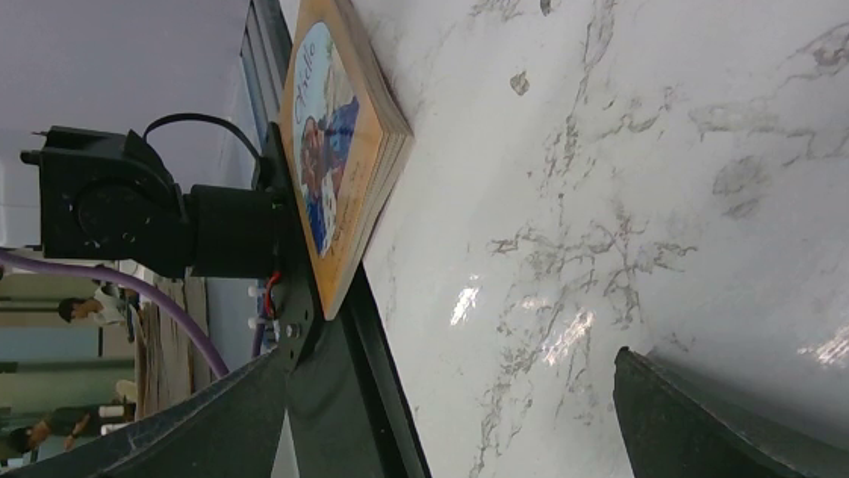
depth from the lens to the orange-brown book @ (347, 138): 31.0 centimeters
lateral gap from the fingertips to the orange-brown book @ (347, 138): left: 5.6 centimeters
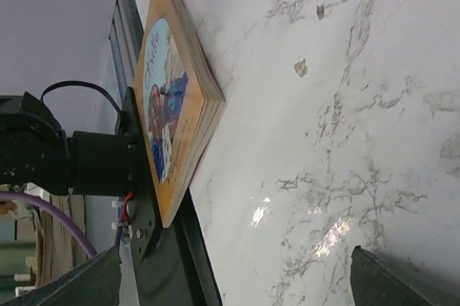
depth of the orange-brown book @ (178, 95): 31.1 centimeters
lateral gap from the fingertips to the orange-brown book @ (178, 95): left: 4.4 centimeters
